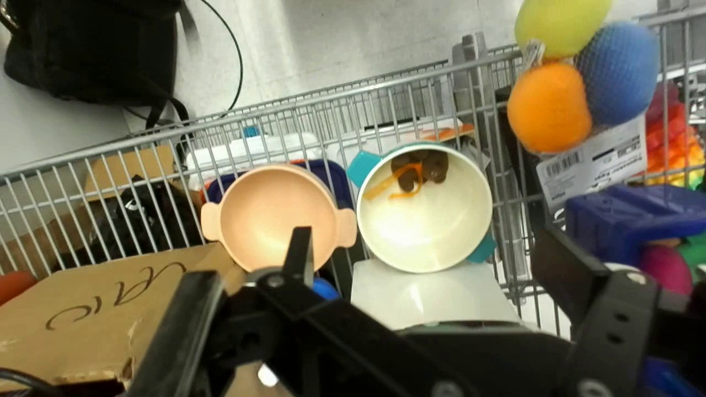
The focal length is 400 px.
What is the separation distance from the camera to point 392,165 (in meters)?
0.386

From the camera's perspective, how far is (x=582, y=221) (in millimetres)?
389

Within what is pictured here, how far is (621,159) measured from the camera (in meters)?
0.389

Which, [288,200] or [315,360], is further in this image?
[288,200]

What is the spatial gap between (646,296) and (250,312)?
0.348 ft

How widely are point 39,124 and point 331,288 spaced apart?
789mm

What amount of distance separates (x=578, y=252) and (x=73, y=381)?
0.314m

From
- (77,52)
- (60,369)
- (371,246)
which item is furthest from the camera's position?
(77,52)

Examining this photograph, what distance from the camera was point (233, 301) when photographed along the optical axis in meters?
0.114

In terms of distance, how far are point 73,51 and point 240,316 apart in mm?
876

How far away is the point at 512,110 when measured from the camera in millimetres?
370

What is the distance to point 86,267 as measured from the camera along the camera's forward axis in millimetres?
479

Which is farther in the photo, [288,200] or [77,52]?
[77,52]

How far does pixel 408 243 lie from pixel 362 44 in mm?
783

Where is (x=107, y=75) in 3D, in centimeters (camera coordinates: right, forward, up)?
(-51.0, 84.6, 25.6)

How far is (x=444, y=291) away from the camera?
0.368 m

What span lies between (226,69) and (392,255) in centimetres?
90.0

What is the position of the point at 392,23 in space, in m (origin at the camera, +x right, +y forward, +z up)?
(0.105, 1.039, 0.450)

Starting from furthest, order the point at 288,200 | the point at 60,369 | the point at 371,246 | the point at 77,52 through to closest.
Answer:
the point at 77,52 → the point at 288,200 → the point at 371,246 → the point at 60,369

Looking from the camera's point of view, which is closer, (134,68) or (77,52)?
(77,52)

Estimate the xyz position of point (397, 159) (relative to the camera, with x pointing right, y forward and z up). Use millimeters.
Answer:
(43, 382, 37)

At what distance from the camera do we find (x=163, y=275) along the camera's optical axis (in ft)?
1.311

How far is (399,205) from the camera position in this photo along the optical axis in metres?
0.420
